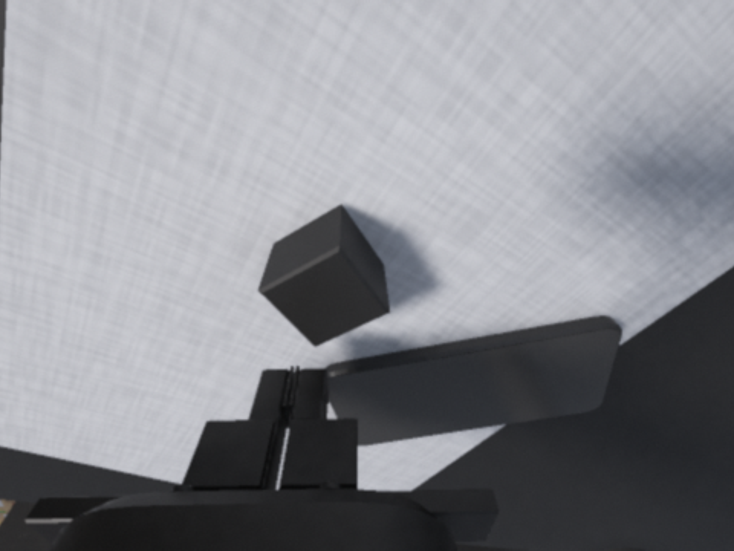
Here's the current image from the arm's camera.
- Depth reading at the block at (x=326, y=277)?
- 10.9 cm
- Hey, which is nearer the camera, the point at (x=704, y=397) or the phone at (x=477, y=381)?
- The phone at (x=477, y=381)
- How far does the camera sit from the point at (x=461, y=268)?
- 14.6 cm
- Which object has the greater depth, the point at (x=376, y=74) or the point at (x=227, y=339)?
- The point at (x=227, y=339)
